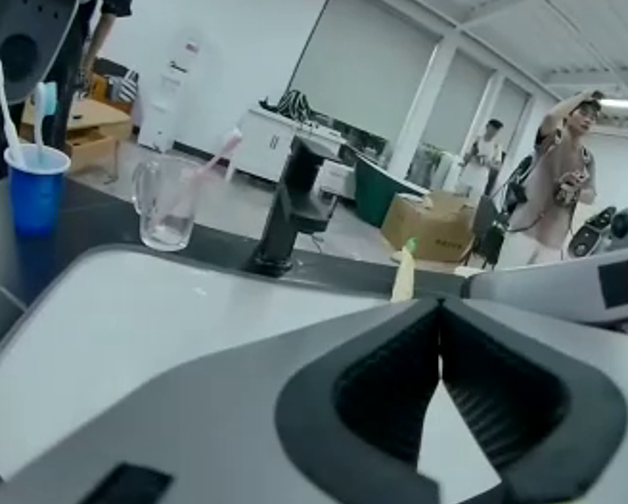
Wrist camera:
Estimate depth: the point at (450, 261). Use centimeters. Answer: It's about 277.9 cm away.
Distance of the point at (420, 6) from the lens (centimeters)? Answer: It's roughly 259.8 cm from the lens.
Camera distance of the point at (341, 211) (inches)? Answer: About 133.1 in.
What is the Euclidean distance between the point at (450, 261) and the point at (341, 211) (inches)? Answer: 53.1 in or so.
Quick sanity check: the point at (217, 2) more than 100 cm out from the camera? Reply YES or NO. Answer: YES
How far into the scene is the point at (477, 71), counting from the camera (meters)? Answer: Looks like 3.061 m.
